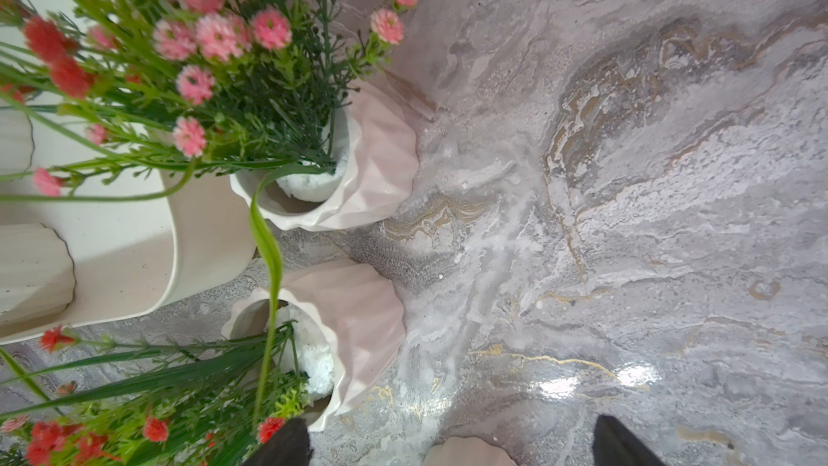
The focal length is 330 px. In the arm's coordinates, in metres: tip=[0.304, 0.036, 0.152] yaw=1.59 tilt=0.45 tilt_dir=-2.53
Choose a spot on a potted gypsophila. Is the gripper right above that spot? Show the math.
Potted gypsophila: at (175, 422)
Where the gripper would land: (501, 306)
Error right in the picture ≈ -0.127 m
Error up in the picture ≈ -0.027 m
Picture right, in the arm's axes = (cos(yaw), sin(yaw)) = (cos(1.59), sin(1.59)) = (-0.019, 1.000)
Picture up, in the arm's axes = (-sin(yaw), cos(yaw)) = (-1.000, -0.019)
Move = error right × picture right + error up × picture up = -0.127 × (-0.019, 1.000) + (-0.027) × (-1.000, -0.019) = (0.029, -0.126) m
New position = tip + move = (0.304, 0.036) + (0.029, -0.126) = (0.333, -0.090) m
Length of the move = √(0.029² + (-0.126)²) = 0.129 m
Lined up (within 0.02 m)? 0.129 ≥ 0.02, so no
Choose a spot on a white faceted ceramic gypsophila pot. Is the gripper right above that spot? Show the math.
White faceted ceramic gypsophila pot: at (372, 127)
Where the gripper would land: (501, 306)
Error right in the picture ≈ -0.062 m
Error up in the picture ≈ 0.100 m
Picture right, in the arm's axes = (cos(yaw), sin(yaw)) = (cos(1.59), sin(1.59)) = (-0.019, 1.000)
Picture up, in the arm's axes = (-sin(yaw), cos(yaw)) = (-1.000, -0.019)
Move = error right × picture right + error up × picture up = -0.062 × (-0.019, 1.000) + 0.100 × (-1.000, -0.019) = (-0.099, -0.064) m
New position = tip + move = (0.304, 0.036) + (-0.099, -0.064) = (0.205, -0.028) m
Length of the move = √((-0.099)² + (-0.064)²) = 0.118 m
Lined up (within 0.02 m)? 0.118 ≥ 0.02, so no
